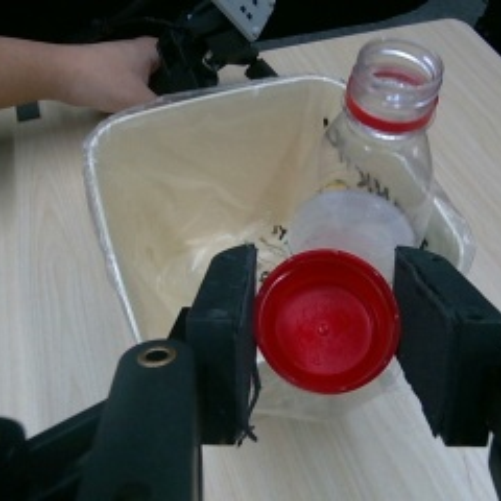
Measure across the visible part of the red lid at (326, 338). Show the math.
Real size ≈ 2.9 cm
Edge pixels: (326, 249), (326, 393)
Apparent size = 393 - 249 = 144 px
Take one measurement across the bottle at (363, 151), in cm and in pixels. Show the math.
Real size ≈ 4.5 cm
Edge pixels: (323, 138), (430, 173)
Apparent size = √((430 - 323)² + (173 - 138)²) = 113 px
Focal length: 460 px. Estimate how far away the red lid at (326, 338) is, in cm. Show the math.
Depth = focal length · real size / apparent size = 460 · 2.9 / 144 = 9.3 cm
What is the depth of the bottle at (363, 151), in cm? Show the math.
Depth = focal length · real size / apparent size = 460 · 4.5 / 113 = 18.3 cm
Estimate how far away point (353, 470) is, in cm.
29.2
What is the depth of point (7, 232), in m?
0.370
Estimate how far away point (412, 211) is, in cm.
18.9
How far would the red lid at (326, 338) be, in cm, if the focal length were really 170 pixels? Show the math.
Depth = focal length · real size / apparent size = 170 · 2.9 / 144 = 3.4 cm
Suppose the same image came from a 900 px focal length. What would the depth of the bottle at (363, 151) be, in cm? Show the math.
Depth = focal length · real size / apparent size = 900 · 4.5 / 113 = 35.8 cm
